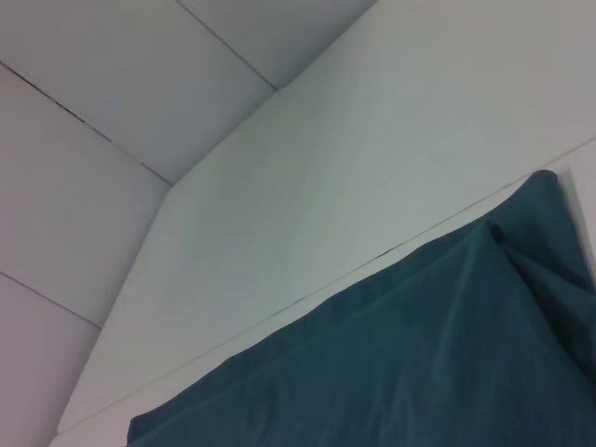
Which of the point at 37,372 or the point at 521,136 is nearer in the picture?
the point at 521,136

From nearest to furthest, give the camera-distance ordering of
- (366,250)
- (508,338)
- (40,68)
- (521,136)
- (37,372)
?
1. (508,338)
2. (521,136)
3. (366,250)
4. (37,372)
5. (40,68)

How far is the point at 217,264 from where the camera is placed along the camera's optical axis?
2.527 feet

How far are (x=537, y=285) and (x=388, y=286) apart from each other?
139 mm

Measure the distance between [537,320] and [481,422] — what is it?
0.062 m

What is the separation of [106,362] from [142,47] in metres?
0.564

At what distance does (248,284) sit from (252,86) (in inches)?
21.09

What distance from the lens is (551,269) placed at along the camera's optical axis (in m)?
0.324

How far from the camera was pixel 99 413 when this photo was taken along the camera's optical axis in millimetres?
788

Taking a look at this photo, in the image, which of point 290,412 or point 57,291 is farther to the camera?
point 57,291

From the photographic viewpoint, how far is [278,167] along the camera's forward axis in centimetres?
81.1

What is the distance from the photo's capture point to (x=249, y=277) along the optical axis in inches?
26.09

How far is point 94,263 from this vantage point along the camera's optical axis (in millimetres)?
1117

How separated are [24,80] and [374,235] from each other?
943mm

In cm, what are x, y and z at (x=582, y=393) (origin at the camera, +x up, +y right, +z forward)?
(-7.8, 12.9, 26.4)

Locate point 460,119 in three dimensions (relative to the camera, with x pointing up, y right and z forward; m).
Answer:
(0.094, 0.140, 0.506)

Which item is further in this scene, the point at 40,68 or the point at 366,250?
the point at 40,68

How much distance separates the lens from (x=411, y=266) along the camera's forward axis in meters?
0.433

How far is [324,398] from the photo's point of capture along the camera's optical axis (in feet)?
1.382

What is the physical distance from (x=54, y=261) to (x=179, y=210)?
0.246 meters

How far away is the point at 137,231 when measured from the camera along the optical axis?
3.955ft

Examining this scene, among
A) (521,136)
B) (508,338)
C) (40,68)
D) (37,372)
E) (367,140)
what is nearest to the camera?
(508,338)

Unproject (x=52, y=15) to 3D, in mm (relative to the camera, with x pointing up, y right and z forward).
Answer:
(378, -451, 1024)
